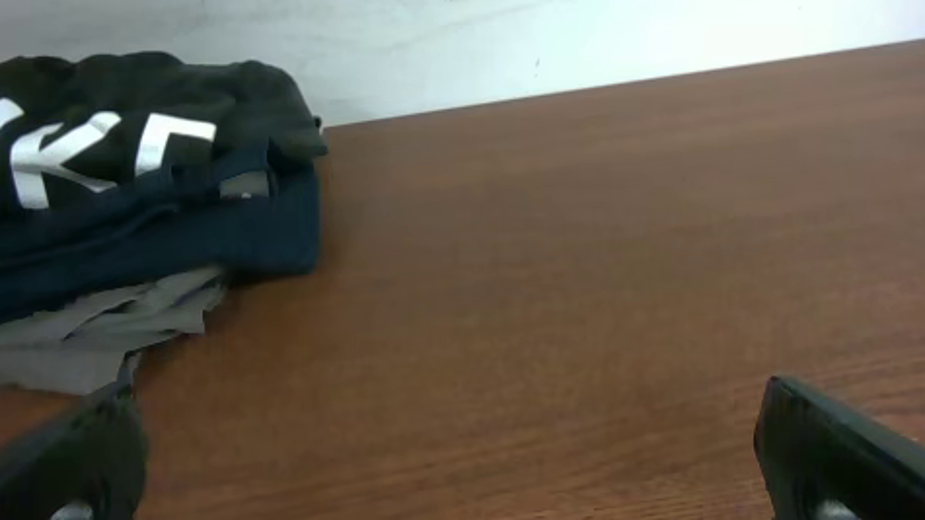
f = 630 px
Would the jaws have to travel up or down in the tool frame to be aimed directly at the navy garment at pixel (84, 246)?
Move the gripper down.
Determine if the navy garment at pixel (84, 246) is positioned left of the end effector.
Yes
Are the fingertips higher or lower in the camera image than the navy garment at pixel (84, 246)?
In the camera image, the fingertips appear lower than the navy garment at pixel (84, 246).
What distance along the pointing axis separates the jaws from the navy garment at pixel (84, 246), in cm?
Still 23.2 centimetres.
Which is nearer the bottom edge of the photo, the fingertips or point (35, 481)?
Point (35, 481) is closer to the bottom edge than the fingertips.
